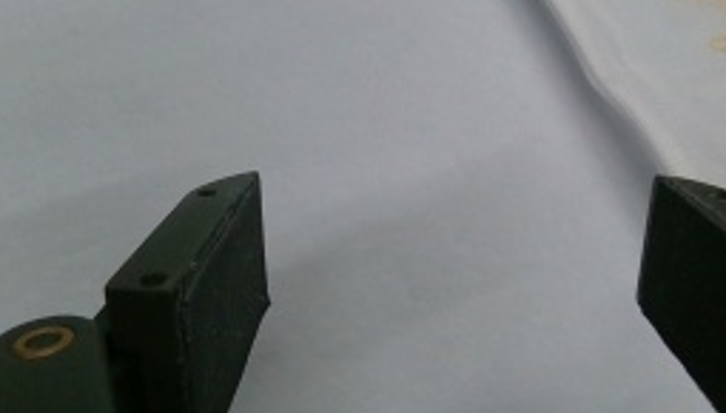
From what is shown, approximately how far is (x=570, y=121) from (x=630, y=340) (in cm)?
5.7

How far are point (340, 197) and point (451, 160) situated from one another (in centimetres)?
2.9

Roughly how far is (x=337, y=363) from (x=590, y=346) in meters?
0.058

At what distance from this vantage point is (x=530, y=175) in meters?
0.152

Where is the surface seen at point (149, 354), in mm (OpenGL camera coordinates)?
(-24, -17, -70)

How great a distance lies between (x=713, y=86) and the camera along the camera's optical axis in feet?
0.566

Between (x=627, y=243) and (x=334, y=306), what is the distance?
0.242 feet

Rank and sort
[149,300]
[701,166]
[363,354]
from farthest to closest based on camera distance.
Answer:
[701,166] → [363,354] → [149,300]

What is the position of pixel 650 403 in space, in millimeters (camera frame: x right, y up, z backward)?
(65, -44, -136)

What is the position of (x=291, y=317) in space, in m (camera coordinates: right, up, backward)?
(-0.015, -0.024, -0.133)

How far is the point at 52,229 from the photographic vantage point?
135 mm

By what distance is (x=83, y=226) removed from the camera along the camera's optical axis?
0.136 metres

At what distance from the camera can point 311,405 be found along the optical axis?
127mm

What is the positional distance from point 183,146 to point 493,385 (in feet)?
0.289

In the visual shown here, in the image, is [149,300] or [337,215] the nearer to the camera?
[149,300]

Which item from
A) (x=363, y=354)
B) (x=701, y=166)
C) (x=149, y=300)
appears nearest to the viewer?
(x=149, y=300)

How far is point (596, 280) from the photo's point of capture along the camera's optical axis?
14.4cm

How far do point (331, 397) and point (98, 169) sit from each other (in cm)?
7.2

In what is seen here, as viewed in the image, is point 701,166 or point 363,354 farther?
point 701,166

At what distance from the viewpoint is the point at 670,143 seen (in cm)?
16.3

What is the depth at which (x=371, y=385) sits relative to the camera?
5.11 inches

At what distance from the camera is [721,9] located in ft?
0.604
